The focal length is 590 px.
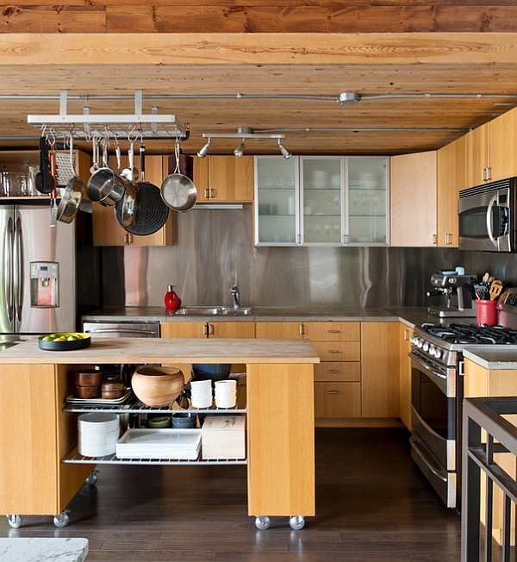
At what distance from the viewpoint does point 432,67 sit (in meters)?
2.88

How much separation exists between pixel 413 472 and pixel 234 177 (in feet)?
9.04

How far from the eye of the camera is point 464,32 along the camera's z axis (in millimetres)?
2977

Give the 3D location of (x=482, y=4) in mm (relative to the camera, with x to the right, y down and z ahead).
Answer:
(1129, -1395, 2996)

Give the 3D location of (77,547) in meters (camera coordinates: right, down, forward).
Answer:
(-0.35, 0.51, 1.13)

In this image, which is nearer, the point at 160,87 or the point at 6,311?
the point at 160,87

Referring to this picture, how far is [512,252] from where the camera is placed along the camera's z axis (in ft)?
10.9

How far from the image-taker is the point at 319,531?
305 cm

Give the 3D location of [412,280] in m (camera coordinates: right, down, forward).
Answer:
(1.42, 0.00, 5.49)

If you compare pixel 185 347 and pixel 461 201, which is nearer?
pixel 185 347

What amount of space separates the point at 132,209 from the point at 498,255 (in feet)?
8.48

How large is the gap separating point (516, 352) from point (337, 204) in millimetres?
2399

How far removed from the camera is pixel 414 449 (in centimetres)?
394

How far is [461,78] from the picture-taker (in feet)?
10.00

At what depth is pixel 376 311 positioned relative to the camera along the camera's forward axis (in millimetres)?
5113

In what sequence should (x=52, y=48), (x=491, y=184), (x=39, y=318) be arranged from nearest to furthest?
(x=52, y=48) < (x=491, y=184) < (x=39, y=318)

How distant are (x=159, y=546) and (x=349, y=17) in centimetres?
278

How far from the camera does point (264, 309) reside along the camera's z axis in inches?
212

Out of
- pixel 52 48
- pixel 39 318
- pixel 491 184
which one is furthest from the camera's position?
pixel 39 318

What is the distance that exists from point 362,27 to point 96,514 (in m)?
2.92

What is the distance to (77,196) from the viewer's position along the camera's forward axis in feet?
10.5

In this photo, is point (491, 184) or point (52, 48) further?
point (491, 184)

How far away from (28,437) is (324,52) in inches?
95.1
